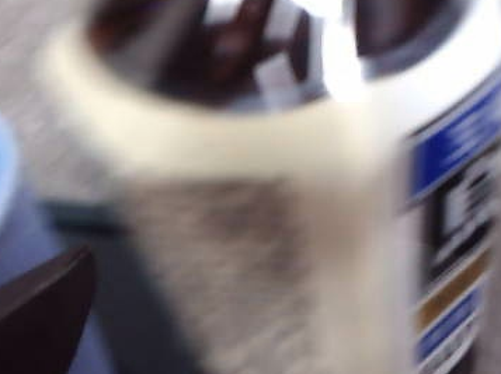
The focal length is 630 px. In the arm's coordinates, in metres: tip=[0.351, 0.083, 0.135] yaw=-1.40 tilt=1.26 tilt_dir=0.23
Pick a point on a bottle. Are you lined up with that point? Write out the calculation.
Bottle: at (303, 154)
Where the gripper would land if lowered straight down: (332, 263)
Error right in the picture ≈ 0.006 m (measured in the arm's xy plane; from this camera angle, the point appears left of the landing spot)
Error up in the picture ≈ -0.029 m (measured in the arm's xy plane; from this camera angle, the point appears above the landing spot)
Picture right, in the arm's axes = (cos(yaw), sin(yaw)) = (cos(-1.40), sin(-1.40)) = (0.170, -0.985)
Picture up, in the arm's axes = (-sin(yaw), cos(yaw)) = (0.985, 0.170)
Move = error right × picture right + error up × picture up = 0.006 × (0.170, -0.985) + (-0.029) × (0.985, 0.170) = (-0.028, -0.011) m
Target = tip + move = (0.351, 0.083) + (-0.028, -0.011) = (0.323, 0.072) m
Distance to move = √((-0.028)² + (-0.011)²) = 0.030 m
Lined up (within 0.02 m)? 0.030 ≥ 0.02, so no
